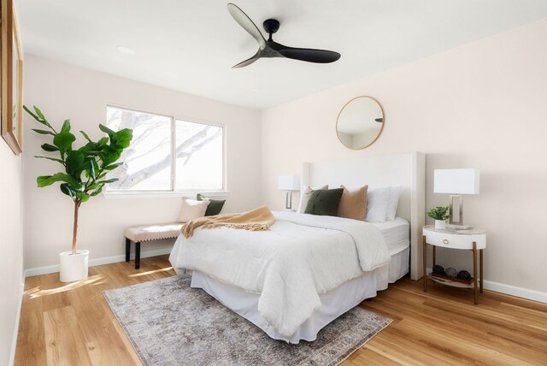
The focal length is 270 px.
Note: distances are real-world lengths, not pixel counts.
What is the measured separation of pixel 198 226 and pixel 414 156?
247 centimetres

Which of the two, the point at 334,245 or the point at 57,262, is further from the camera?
the point at 57,262

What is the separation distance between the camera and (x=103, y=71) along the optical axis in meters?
3.64

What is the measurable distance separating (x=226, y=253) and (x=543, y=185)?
289cm

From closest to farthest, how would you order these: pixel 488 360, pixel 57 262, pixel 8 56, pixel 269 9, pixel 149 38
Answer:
1. pixel 8 56
2. pixel 488 360
3. pixel 269 9
4. pixel 149 38
5. pixel 57 262

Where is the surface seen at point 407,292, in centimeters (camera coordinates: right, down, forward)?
(133, 109, 272)

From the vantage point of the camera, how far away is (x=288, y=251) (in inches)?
72.1

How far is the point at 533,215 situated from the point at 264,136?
162 inches

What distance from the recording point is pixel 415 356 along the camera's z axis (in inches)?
67.2

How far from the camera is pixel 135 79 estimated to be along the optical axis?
12.7ft

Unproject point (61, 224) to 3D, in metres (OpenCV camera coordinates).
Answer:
(-2.62, 0.51, 3.40)

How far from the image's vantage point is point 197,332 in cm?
198

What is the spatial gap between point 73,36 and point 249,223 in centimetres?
261

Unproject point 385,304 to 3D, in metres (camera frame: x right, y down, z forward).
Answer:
(1.01, 1.09, 2.47)

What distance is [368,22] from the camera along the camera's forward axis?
8.32ft

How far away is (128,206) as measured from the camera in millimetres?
3904

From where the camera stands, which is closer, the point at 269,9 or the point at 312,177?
the point at 269,9

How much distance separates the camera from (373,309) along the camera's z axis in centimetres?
236

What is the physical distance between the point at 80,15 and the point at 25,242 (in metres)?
2.55

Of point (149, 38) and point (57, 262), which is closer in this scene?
point (149, 38)

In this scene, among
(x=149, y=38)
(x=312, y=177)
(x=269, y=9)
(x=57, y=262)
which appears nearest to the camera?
(x=269, y=9)

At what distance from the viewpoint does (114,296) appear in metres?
2.60

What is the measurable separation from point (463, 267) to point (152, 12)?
395cm
